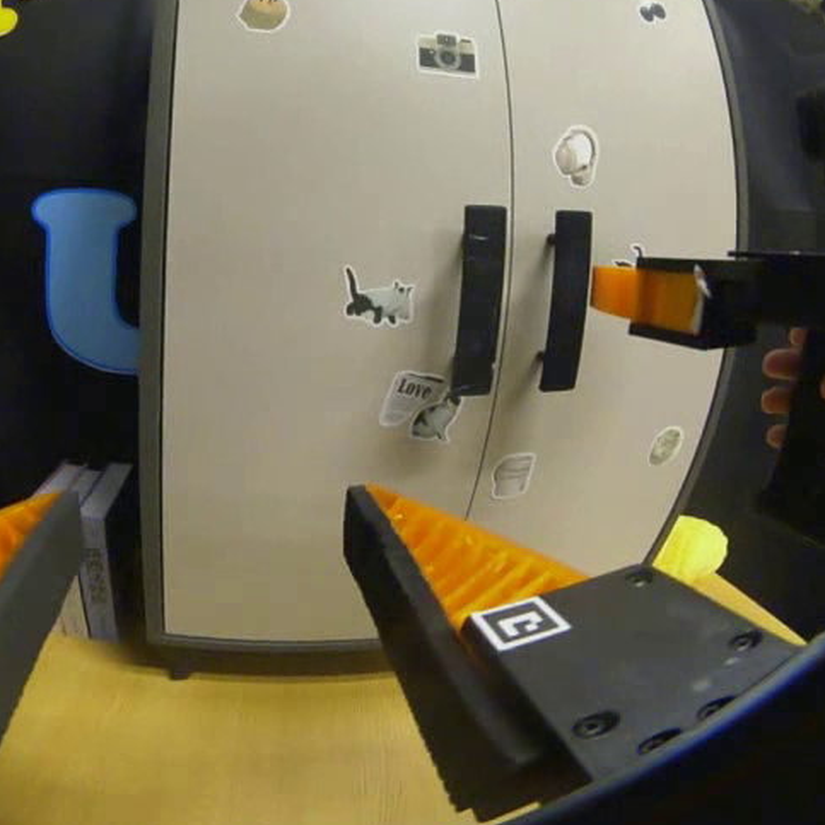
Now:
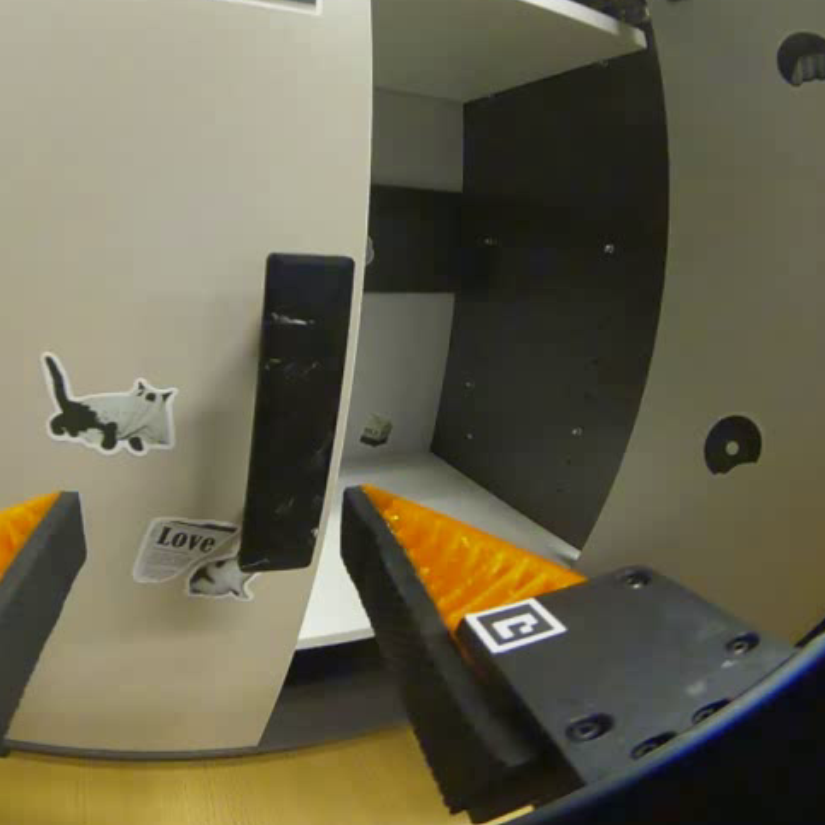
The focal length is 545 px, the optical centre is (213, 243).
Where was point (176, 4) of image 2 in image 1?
[403, 78]
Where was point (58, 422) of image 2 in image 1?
[352, 307]
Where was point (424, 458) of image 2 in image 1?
hidden
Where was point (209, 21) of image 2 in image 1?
[422, 90]
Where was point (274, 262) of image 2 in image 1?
[469, 210]
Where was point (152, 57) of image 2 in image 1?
[395, 106]
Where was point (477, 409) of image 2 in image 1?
hidden
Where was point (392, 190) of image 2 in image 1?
hidden
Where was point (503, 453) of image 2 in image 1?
hidden
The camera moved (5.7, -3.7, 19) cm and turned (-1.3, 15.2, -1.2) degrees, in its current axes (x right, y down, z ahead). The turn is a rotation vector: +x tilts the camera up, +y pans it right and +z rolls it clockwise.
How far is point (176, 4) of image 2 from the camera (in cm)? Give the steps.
Same point in image 1: (403, 78)
Lens distortion: too large to triangulate
Depth by eye: about 20.2 cm
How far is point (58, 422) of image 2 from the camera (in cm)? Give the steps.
Same point in image 1: (352, 307)
Lens distortion: too large to triangulate
Depth by eye: about 20.3 cm
